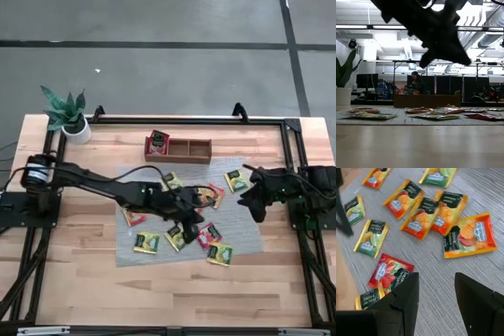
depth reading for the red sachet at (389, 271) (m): 0.27
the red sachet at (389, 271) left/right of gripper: left
